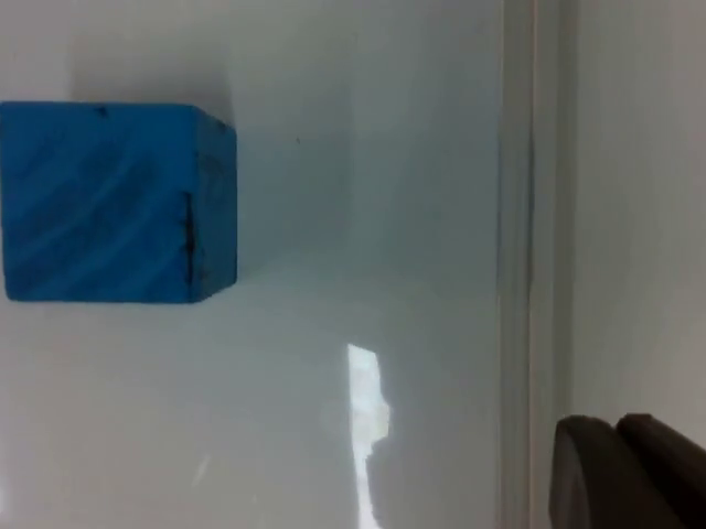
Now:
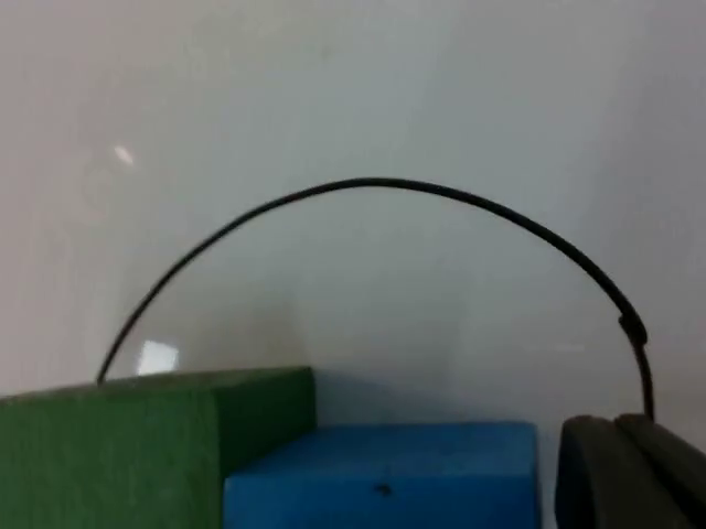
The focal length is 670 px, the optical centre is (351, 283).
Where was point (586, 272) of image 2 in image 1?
out of view
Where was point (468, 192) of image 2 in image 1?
out of view
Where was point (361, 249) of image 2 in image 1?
out of view
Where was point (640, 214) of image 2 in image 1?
out of view
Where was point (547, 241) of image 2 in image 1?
out of view
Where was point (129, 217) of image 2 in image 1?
out of view
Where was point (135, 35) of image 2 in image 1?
out of view
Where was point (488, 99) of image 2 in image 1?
out of view
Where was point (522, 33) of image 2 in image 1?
out of view
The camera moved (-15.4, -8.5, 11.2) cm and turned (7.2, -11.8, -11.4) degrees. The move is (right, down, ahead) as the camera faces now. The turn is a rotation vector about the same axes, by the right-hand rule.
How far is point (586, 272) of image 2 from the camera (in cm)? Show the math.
Match in image 1: out of view, so can't triangulate
Depth ~ 14.4 cm
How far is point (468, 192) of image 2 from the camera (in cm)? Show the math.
Match in image 1: out of view, so can't triangulate
Depth ~ 15.2 cm
